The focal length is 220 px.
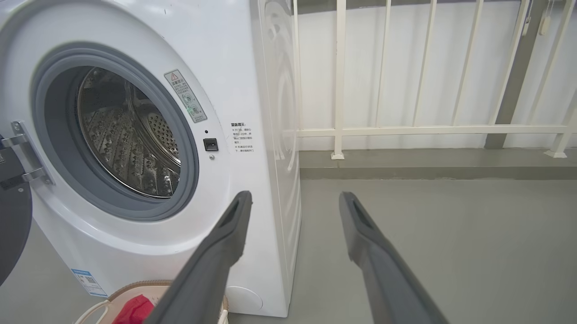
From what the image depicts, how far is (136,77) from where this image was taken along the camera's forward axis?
0.319 meters

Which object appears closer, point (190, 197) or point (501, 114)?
point (190, 197)

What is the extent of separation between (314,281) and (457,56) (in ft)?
3.819

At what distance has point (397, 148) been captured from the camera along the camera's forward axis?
4.202 feet

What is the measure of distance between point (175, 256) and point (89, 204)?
0.211 meters

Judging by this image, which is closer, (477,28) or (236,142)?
(236,142)

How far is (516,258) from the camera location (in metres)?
0.612

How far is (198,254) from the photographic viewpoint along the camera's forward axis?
73mm

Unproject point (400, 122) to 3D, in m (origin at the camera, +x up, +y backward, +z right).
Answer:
(0.297, -1.156, 0.592)

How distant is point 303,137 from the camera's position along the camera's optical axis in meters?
1.292

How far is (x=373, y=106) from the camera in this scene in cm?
114.1

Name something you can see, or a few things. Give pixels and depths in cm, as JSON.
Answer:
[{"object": "white railing", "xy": [428, 131], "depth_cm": 110.6}]

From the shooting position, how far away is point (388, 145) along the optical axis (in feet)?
4.171

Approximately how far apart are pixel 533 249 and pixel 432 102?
0.751 metres

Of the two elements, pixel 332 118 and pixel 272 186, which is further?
pixel 332 118

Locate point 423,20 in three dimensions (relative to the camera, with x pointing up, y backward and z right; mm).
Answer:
(704, -952, 604)

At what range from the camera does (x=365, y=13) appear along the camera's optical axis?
3.204 feet

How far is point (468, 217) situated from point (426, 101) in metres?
0.607
